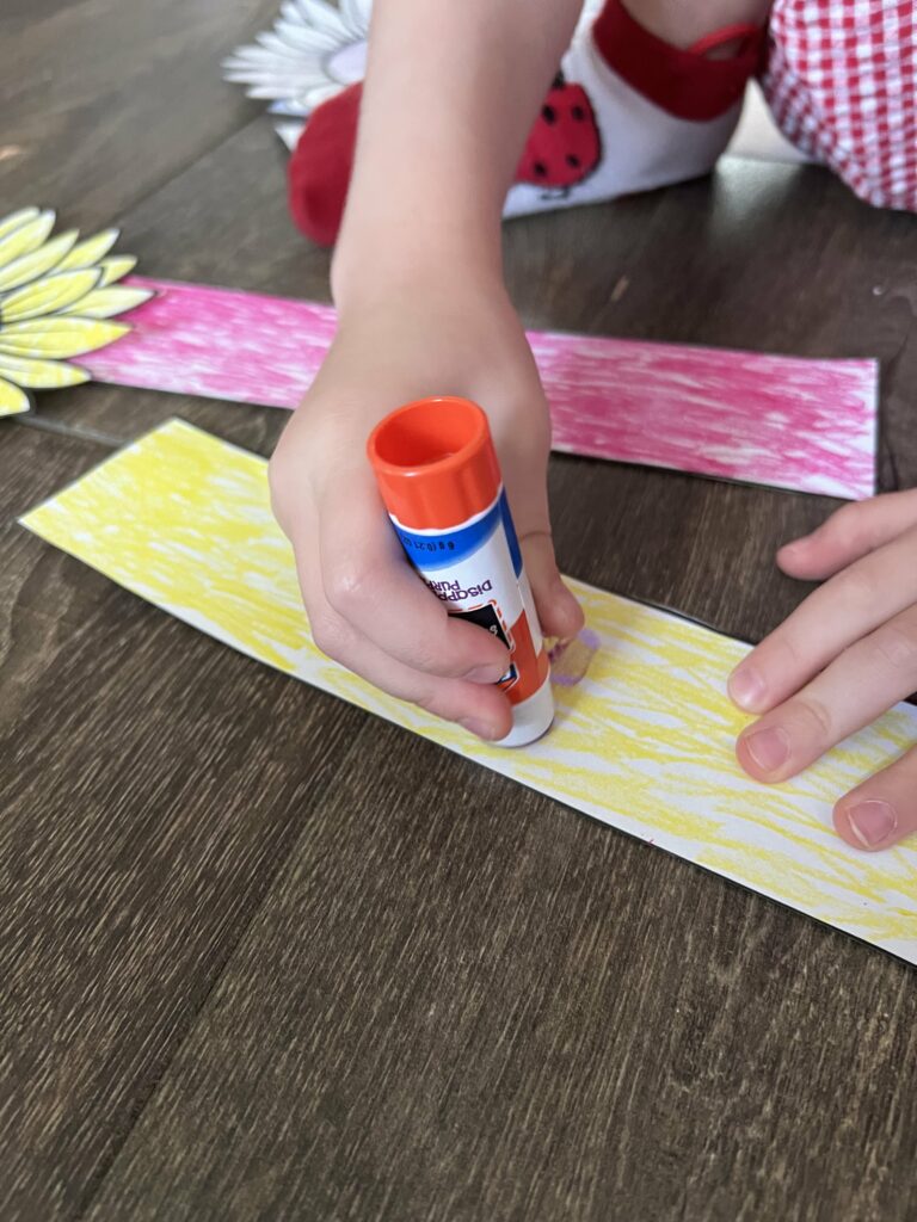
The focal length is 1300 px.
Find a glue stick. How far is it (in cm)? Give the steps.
Position in the image: (463, 539)
Opposite edges: (410, 405), (545, 729)
Span in the image = √((545 − 410)² + (729 − 405)²) = 351 px
True span ≈ 6.6 cm
Distance from the camera = focal length × true span ÷ span in the image = 1300 × 6.6 ÷ 351 = 24.4 cm
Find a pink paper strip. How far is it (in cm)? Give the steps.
Position in the image: (576, 380)
Opposite edges: (87, 356), (869, 429)
Span in the image = √((869 − 87)² + (429 − 356)²) = 785 px
True span ≈ 22.9 cm
Distance from the camera = focal length × true span ÷ span in the image = 1300 × 22.9 ÷ 785 = 37.9 cm
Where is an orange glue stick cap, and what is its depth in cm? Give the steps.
Position in the image: (436, 462)
Opposite edges: (423, 399), (447, 526)
Span in the image = √((447 − 423)² + (526 − 399)²) = 129 px
True span ≈ 2.4 cm
Distance from the camera = focal length × true span ÷ span in the image = 1300 × 2.4 ÷ 129 = 24.2 cm
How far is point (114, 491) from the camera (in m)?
0.363
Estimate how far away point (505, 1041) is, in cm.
24.7
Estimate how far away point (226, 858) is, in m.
0.278
